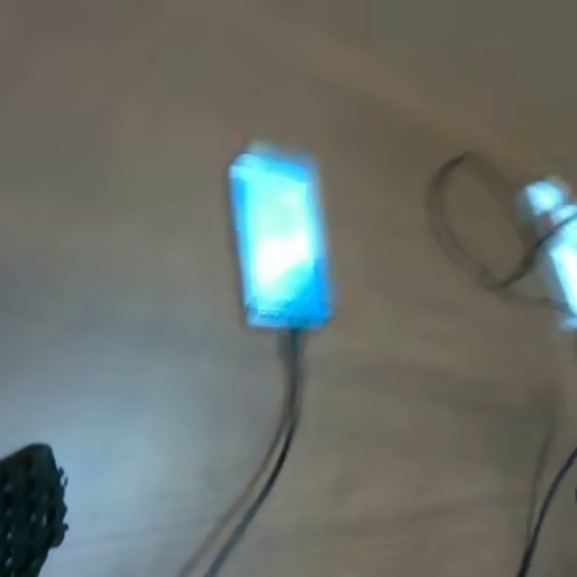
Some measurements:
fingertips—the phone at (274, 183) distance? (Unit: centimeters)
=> 39.4
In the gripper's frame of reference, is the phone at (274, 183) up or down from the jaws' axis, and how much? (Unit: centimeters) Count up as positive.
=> -4.8
